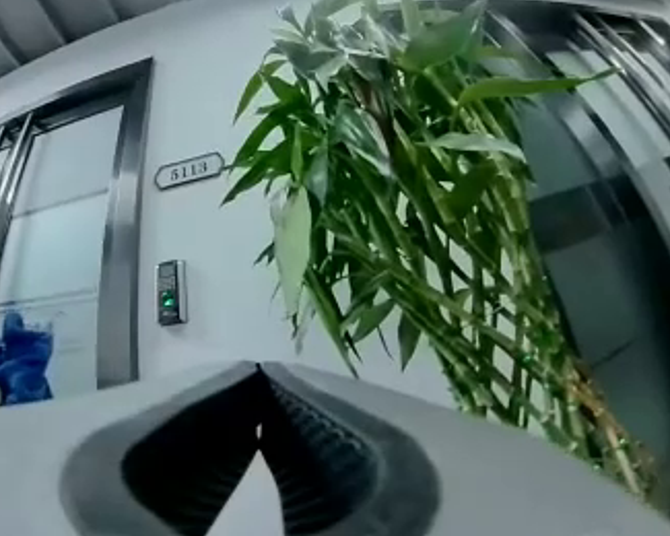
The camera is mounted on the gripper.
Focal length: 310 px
the spot at (x=124, y=186) depth (from camera): 91.8 cm
more remote of the plant @ (x=425, y=201) and the spot at (x=180, y=69): the spot at (x=180, y=69)
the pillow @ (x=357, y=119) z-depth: not visible
